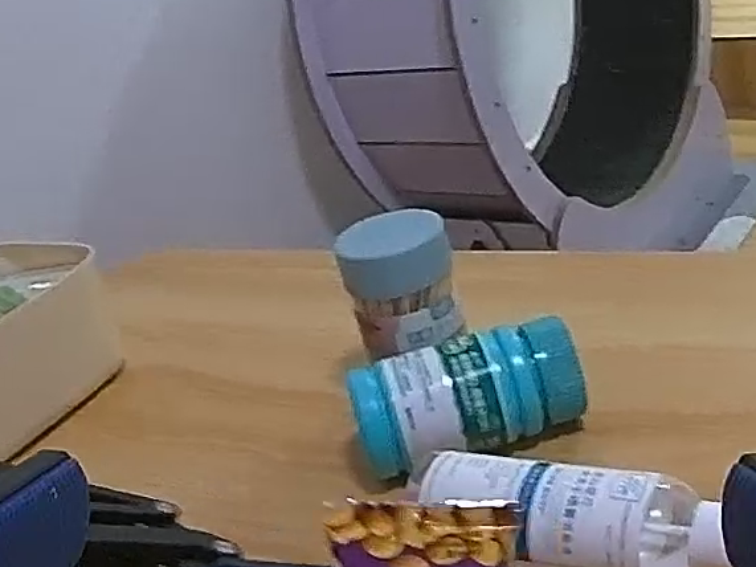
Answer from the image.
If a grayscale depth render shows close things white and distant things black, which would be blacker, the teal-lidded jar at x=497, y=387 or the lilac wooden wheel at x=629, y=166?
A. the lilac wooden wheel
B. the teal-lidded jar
A.
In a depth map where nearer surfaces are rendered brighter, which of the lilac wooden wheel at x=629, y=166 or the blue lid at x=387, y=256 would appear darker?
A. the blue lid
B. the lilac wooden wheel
B.
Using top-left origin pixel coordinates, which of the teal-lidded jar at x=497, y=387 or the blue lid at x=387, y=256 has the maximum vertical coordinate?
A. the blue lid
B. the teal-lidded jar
B.
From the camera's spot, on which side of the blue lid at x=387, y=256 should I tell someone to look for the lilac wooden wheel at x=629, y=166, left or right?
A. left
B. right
B.
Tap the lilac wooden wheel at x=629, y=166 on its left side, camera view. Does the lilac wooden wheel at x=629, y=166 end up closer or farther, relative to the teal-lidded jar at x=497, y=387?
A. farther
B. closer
A.
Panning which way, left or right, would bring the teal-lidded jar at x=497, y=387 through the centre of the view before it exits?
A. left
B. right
B.
